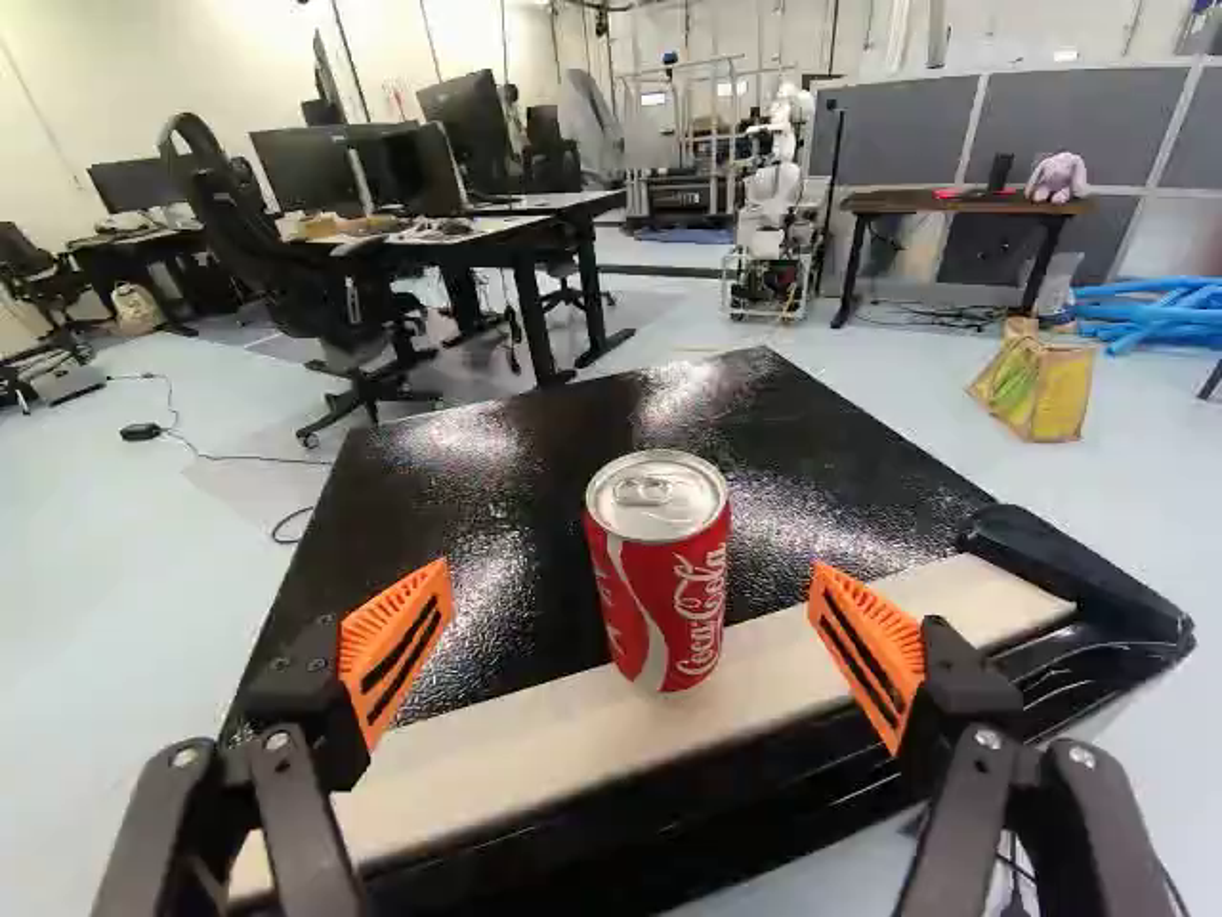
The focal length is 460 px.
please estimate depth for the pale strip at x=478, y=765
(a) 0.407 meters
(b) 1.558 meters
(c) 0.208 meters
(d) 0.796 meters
(c)
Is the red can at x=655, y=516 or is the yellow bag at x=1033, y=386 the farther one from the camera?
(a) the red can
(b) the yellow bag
(b)
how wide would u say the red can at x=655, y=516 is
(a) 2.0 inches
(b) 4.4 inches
(a)
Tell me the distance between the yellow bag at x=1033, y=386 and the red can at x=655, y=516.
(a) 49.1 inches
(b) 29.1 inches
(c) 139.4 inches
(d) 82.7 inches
(d)
